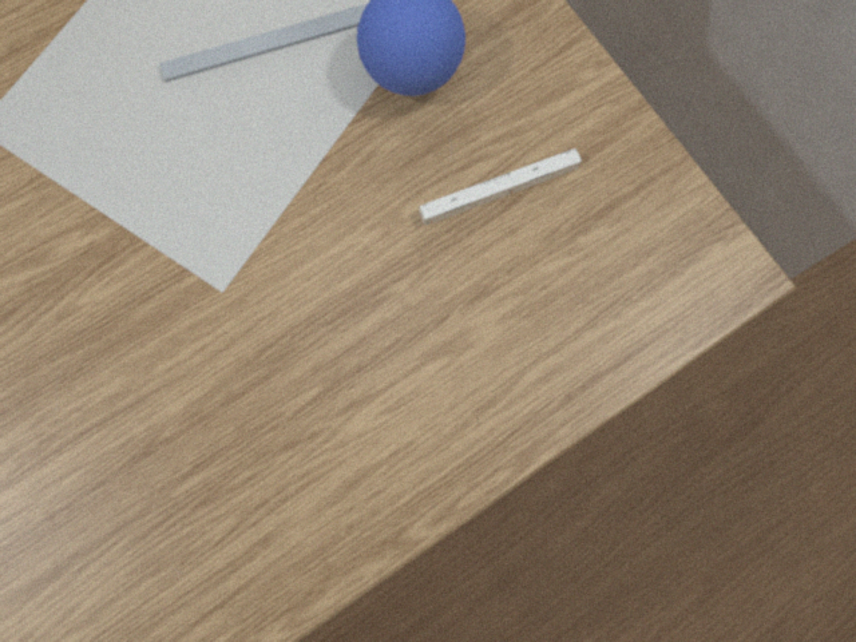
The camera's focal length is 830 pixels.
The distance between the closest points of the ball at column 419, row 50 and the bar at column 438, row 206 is 7.2 centimetres.
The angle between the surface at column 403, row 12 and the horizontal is 9 degrees.
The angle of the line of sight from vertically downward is 13 degrees.
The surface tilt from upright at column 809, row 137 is 0 degrees.
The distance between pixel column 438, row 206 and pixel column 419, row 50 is 10.3 centimetres.
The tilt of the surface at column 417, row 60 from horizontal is 53 degrees.
